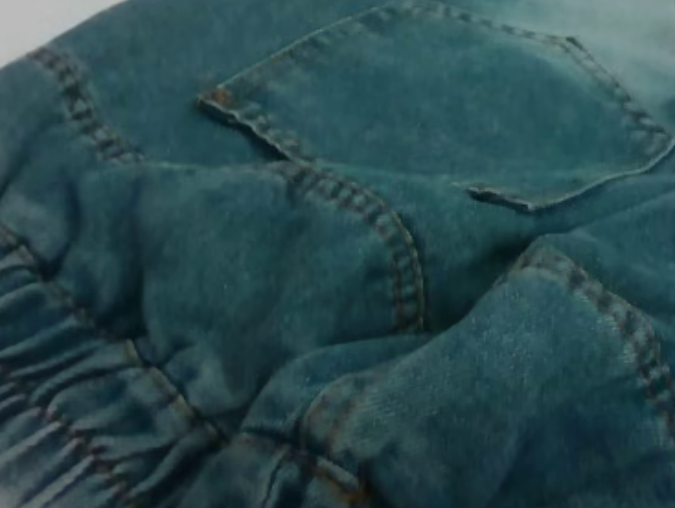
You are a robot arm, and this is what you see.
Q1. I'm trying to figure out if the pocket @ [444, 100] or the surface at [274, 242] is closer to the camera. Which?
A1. The surface at [274, 242]

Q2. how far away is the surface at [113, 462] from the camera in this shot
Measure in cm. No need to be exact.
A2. 25 centimeters

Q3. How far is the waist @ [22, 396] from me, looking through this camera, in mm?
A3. 263 millimeters

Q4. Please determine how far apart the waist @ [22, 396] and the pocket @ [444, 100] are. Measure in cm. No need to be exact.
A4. 17 centimeters

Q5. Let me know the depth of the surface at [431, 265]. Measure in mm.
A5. 299 millimeters

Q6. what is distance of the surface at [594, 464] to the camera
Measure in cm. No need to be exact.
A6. 26 centimeters

